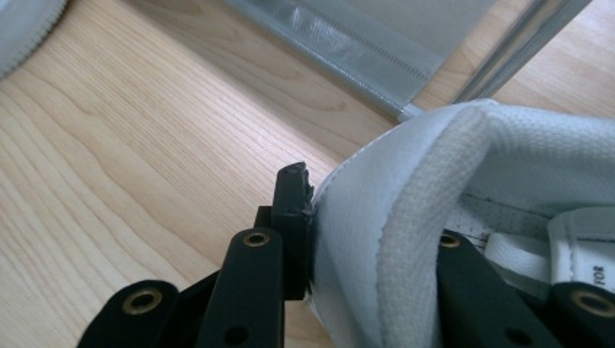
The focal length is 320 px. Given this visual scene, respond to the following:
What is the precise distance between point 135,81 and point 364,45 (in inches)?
5.56

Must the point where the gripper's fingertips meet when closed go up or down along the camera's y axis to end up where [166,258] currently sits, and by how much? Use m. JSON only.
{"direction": "down", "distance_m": 0.035}

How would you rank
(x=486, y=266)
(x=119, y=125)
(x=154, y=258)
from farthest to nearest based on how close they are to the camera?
(x=119, y=125), (x=154, y=258), (x=486, y=266)

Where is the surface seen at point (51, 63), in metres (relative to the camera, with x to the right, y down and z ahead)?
(-0.165, -0.072, 0.202)

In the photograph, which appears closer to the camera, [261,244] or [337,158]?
[261,244]

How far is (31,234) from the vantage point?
17.0 cm

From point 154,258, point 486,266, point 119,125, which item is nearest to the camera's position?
point 486,266

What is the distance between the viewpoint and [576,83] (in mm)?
173

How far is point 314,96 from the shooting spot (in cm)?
18.2

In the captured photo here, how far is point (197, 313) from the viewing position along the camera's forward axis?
6.8 centimetres

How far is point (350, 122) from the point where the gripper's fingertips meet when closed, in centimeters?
7.6

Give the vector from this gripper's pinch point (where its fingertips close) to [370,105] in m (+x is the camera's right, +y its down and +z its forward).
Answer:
(0.028, -0.048, 0.066)

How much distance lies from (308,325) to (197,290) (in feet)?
0.302

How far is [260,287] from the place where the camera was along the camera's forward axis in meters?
0.061

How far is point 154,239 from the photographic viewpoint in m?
0.164

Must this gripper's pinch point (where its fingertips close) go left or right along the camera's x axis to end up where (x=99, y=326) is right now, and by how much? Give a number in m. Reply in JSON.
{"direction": "left", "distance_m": 0.045}

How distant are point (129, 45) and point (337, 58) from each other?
0.134 metres

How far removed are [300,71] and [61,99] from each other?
149mm

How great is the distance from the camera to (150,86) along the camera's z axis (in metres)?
0.192

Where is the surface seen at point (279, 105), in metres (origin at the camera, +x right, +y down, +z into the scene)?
(-0.016, -0.040, 0.182)

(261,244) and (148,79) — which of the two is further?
(148,79)

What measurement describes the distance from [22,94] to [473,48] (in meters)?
0.276

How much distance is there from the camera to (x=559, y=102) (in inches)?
6.71

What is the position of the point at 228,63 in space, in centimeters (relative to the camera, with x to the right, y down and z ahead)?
(-4.8, -6.9, 19.3)

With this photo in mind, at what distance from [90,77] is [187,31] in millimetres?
67

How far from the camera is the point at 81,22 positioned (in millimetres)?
210

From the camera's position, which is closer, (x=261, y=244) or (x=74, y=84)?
(x=261, y=244)
